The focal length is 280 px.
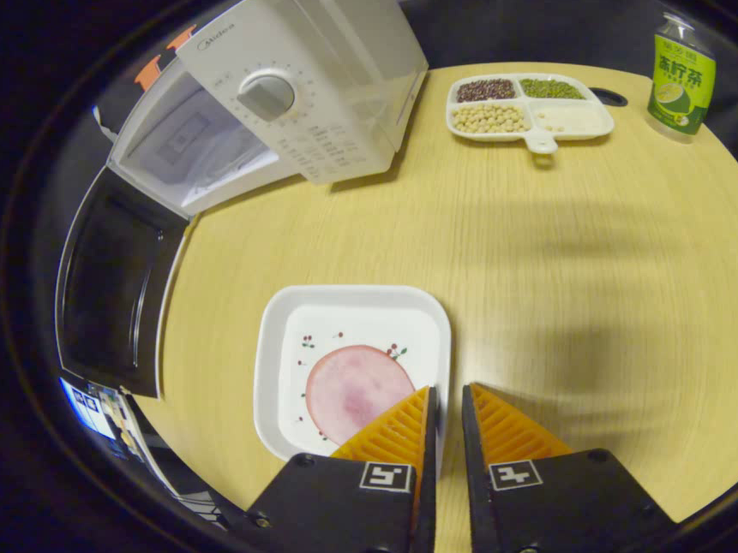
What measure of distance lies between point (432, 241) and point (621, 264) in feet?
0.438

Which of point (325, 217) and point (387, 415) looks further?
point (325, 217)

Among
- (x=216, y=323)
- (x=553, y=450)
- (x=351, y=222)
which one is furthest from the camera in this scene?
(x=216, y=323)

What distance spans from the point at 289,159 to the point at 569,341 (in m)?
0.258

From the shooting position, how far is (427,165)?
0.722ft

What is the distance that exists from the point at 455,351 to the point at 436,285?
1.97 inches

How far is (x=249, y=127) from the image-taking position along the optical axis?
0.560 feet

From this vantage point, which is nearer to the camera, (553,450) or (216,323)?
(553,450)

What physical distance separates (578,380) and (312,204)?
0.917ft

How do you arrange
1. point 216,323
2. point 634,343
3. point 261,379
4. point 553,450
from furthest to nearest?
point 216,323, point 261,379, point 634,343, point 553,450

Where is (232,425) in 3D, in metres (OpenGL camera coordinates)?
(-0.154, -0.165, -0.218)

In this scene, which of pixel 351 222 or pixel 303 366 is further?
pixel 351 222

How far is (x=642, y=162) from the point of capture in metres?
0.124

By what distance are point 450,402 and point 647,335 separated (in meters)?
0.132

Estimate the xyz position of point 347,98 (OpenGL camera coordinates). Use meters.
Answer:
(-0.024, 0.132, -0.147)

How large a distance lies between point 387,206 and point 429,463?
203mm

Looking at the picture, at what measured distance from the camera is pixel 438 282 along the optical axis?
0.174 meters

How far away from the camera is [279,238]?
27.3 centimetres

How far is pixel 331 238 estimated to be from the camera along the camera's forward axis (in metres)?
0.235

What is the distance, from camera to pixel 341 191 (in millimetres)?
256

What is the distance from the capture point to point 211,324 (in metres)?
0.283

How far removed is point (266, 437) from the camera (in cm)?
16.6

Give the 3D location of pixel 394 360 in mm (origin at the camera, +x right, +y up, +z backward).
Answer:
(14, -59, -160)
